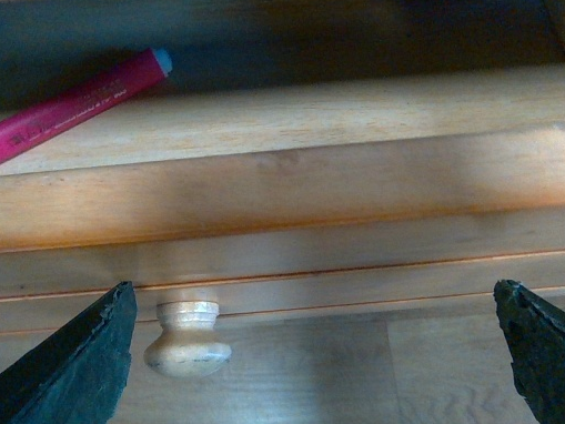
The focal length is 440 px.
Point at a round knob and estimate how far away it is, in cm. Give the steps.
Location: (189, 339)
Edges: (188, 301), (188, 376)
Span in the image = 376 - 301 = 75 px
Physical span ≈ 1.9 cm
Depth = focal length · physical span / span in the image = 440 · 1.9 / 75 = 11.1 cm
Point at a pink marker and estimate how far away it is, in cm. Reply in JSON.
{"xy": [51, 119], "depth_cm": 19.0}
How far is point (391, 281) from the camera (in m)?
0.12
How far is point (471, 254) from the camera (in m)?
0.10
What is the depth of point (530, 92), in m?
0.19
